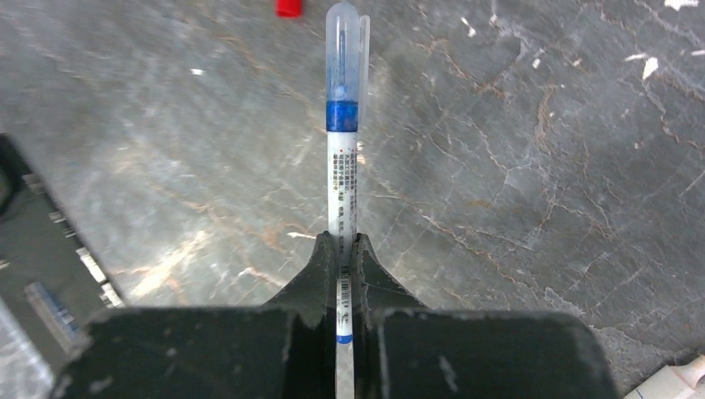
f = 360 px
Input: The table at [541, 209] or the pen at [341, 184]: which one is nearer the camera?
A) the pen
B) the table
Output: A
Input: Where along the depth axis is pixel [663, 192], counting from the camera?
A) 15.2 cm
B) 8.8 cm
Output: A
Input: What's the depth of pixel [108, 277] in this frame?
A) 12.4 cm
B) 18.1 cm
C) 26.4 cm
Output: C
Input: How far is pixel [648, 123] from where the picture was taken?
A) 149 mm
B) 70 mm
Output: A
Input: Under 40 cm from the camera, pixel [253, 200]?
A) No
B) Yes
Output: B
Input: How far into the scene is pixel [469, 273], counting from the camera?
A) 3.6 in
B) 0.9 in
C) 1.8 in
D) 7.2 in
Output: D
